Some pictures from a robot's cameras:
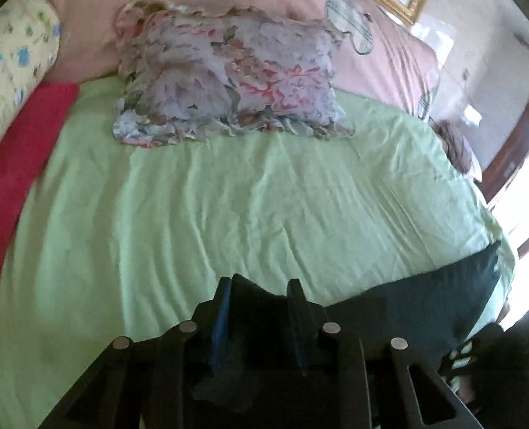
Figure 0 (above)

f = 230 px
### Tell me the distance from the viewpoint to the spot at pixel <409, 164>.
about 48.8 cm

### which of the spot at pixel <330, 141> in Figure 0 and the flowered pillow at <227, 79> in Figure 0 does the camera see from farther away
the spot at pixel <330, 141> in Figure 0

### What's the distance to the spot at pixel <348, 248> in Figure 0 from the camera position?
about 27.9 cm

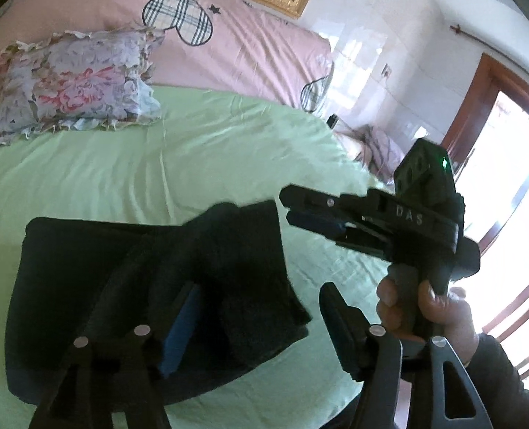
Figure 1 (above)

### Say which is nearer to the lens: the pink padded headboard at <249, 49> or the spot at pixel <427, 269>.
the spot at pixel <427, 269>

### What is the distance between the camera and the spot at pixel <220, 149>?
about 42.2 cm

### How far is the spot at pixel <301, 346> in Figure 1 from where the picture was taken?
about 18.8 cm

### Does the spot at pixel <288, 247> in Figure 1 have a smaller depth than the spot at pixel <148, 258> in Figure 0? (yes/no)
no

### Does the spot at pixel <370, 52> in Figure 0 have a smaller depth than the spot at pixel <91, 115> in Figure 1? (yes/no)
no

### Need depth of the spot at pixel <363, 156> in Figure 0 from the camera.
about 44.1 cm

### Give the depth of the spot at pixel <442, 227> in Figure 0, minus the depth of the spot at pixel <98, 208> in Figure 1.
13.5 cm

